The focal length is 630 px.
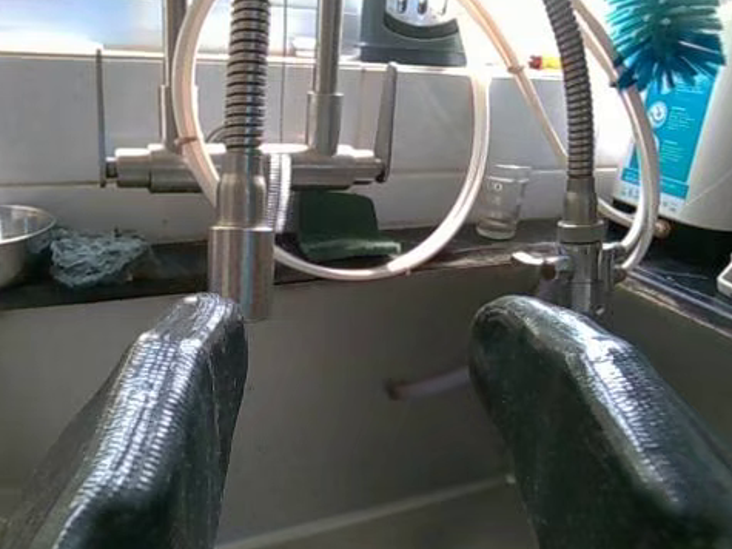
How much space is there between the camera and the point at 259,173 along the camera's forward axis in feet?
0.694

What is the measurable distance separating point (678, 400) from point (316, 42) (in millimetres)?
361

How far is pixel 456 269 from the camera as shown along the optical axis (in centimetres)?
45.4

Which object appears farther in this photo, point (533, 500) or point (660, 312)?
point (660, 312)

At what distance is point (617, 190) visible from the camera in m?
0.534

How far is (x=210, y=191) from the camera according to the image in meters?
0.356

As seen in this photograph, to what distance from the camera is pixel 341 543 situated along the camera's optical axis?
48.4cm

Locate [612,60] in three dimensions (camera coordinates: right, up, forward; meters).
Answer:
(0.139, 0.121, 0.361)

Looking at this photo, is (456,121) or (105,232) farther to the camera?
(456,121)

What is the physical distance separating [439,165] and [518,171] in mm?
61

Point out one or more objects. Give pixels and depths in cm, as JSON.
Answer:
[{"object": "spring faucet", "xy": [241, 202], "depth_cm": 20.8}]

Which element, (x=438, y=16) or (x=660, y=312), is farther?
(x=438, y=16)

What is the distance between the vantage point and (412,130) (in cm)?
47.6

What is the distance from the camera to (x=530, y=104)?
0.432 meters

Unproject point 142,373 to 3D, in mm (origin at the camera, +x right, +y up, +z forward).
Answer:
(-25, -11, 67)

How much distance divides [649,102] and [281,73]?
0.953ft

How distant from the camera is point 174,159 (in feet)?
1.176

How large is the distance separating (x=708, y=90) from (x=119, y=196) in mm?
409
